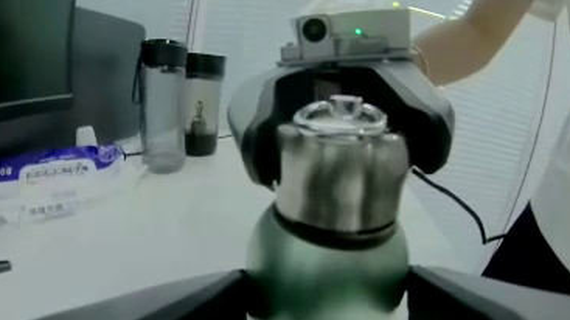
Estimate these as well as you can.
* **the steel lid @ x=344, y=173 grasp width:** 4.6cm
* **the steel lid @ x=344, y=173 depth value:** 7.4cm
